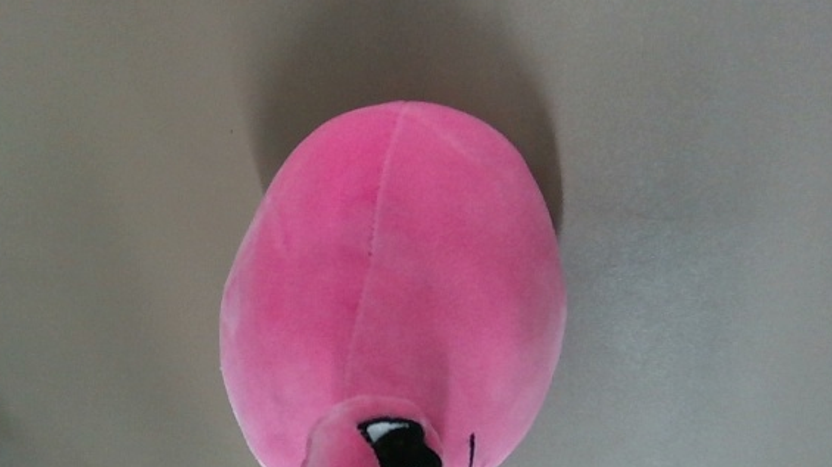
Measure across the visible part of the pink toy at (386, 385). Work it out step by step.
Real size ≈ 11.6 cm
Opposite edges: (223, 304), (511, 448)
Apparent size = √((511 − 223)² + (448 − 304)²) = 322 px
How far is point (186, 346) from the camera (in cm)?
39.7
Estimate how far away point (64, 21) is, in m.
0.28
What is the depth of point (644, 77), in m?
0.21
